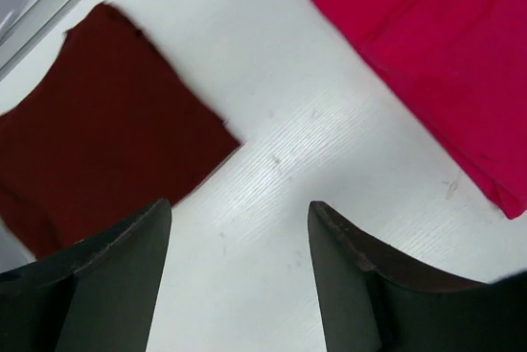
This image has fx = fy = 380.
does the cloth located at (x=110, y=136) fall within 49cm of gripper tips yes
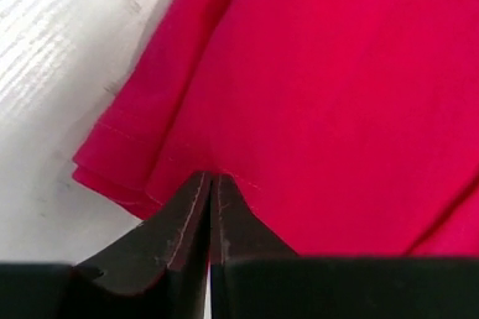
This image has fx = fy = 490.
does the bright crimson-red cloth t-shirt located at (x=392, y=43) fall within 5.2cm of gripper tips no
